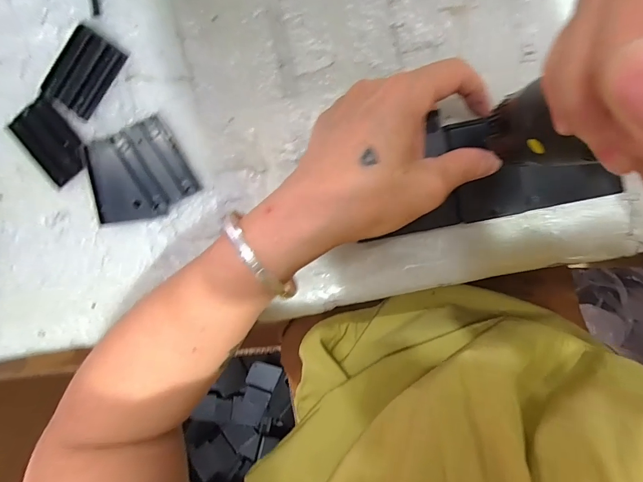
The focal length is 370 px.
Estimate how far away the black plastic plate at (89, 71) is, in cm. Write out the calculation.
Endpoints: (105, 36), (62, 106)
Actual span ≈ 5.4 cm
Span in the image = √((105 - 62)² + (106 - 36)²) = 82 px
Distance from the camera = focal length × actual span / span in the image = 370 × 5.4 / 82 = 24.4 cm
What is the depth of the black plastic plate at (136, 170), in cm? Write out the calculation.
Endpoints: (98, 215), (195, 174)
Actual span ≈ 7.1 cm
Span in the image = √((195 - 98)² + (215 - 174)²) = 105 px
Distance from the camera = focal length × actual span / span in the image = 370 × 7.1 / 105 = 25.0 cm
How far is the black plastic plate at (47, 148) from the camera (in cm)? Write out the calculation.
Endpoints: (24, 108), (78, 174)
Actual span ≈ 5.8 cm
Span in the image = √((78 - 24)² + (174 - 108)²) = 85 px
Distance from the camera = focal length × actual span / span in the image = 370 × 5.8 / 85 = 25.2 cm
